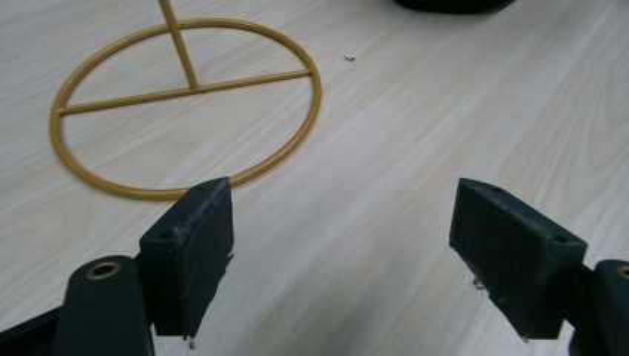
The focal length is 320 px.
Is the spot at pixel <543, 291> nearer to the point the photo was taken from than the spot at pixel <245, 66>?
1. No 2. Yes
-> 2
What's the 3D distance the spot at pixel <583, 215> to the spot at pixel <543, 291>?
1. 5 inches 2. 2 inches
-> 1
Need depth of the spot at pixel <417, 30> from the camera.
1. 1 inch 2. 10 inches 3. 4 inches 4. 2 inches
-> 2
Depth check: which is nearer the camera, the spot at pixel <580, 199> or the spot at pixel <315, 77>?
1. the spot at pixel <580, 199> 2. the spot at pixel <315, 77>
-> 1
